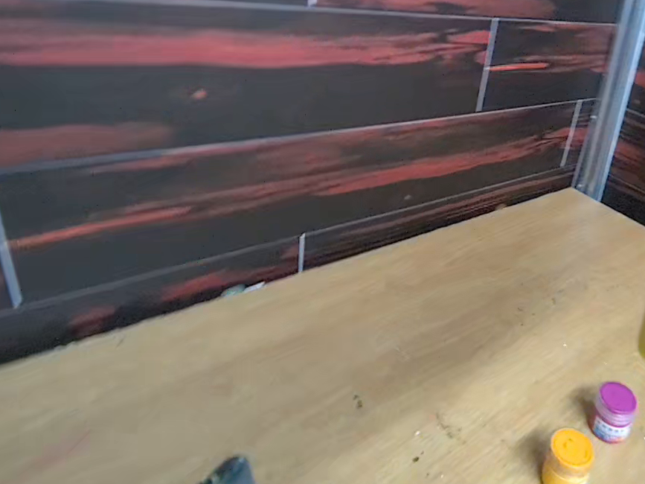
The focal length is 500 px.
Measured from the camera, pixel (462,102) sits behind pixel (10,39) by 0.19 m.
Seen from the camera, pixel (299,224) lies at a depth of 0.55 m.
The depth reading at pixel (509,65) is 0.58 m.
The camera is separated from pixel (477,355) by 0.46 m.
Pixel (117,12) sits 0.39 m from the camera.
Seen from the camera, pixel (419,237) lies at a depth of 0.63 m.
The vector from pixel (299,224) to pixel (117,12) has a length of 0.24 m.
